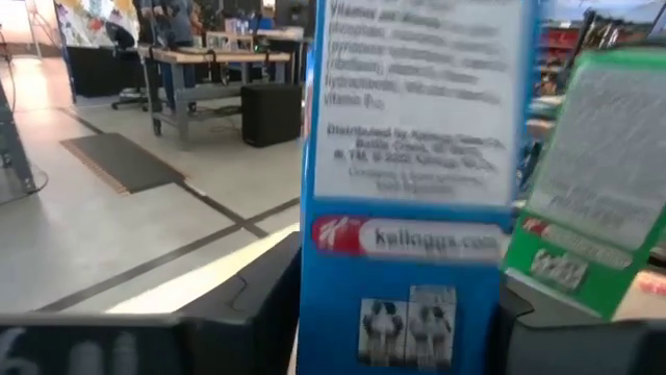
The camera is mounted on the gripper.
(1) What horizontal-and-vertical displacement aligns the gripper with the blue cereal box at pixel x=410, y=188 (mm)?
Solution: Right: 4 mm, up: 34 mm
